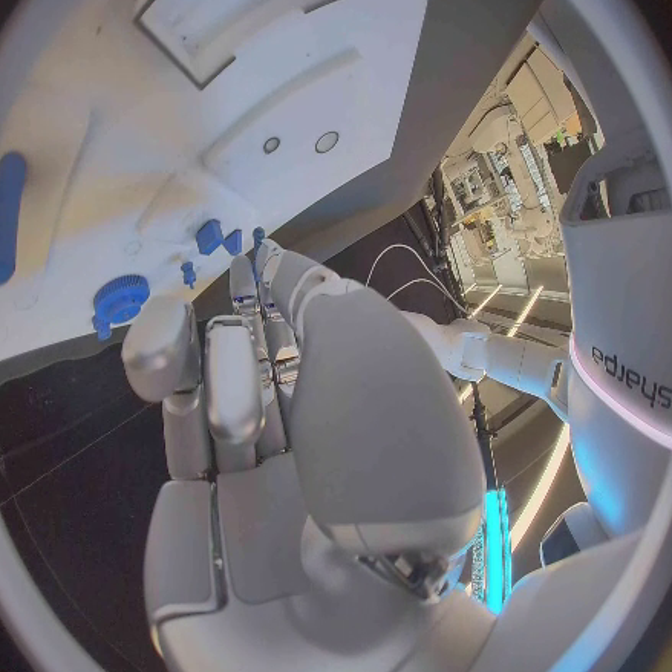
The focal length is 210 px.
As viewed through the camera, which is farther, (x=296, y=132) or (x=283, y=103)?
(x=296, y=132)

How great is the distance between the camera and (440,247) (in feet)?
2.062

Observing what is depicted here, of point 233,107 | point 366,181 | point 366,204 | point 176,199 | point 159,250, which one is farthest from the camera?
point 366,204

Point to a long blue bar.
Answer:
(5,215)

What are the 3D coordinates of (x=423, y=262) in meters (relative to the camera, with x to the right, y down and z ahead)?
(0.299, -0.197, 0.653)

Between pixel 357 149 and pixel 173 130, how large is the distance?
0.567ft

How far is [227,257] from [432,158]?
36.8cm

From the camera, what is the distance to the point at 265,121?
0.096 metres

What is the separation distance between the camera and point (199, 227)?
0.146m

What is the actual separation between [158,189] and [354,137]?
0.167 metres

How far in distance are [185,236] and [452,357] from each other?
1.578 feet

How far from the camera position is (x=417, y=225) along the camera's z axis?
25.24 inches

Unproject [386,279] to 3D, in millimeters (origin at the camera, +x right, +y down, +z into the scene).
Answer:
(173, -153, 683)

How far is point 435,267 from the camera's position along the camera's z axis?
0.651 metres

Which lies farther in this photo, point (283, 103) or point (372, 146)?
point (372, 146)

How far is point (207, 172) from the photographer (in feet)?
0.342

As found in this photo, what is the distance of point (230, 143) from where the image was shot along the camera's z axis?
0.316 ft

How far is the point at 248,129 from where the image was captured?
9.5 centimetres
